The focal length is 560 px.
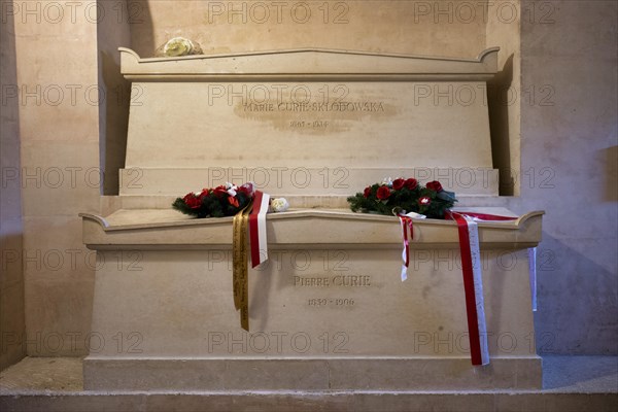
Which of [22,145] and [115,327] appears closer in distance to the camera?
[115,327]

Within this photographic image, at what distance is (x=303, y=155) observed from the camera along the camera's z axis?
4.69m

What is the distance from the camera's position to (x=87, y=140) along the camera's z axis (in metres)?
4.58

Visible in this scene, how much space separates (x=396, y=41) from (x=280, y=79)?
1.47 m

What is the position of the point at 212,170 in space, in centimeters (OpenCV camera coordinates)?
(-80, -29, 461)

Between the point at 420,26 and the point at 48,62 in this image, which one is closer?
the point at 48,62

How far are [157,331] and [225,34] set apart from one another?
10.3 feet

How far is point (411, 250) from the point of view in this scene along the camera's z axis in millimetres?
3695

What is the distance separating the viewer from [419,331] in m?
3.70

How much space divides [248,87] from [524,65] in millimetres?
2320

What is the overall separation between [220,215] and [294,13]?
8.72 ft

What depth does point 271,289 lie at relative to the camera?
368 centimetres

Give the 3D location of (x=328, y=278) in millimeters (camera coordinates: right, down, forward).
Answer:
(126, 482, 3699)

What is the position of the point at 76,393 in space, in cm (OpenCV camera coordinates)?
(-151, 122, 363)

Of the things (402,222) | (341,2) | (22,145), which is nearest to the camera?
(402,222)

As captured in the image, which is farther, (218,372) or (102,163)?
(102,163)

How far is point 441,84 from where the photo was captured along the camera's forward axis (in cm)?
479

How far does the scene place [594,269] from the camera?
15.2 ft

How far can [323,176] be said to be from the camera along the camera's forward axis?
4.64 metres

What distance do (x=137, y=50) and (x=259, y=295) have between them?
318cm

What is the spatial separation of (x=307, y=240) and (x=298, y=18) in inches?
112

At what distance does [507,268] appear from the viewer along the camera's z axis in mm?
3705

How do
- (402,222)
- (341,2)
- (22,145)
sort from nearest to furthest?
1. (402,222)
2. (22,145)
3. (341,2)
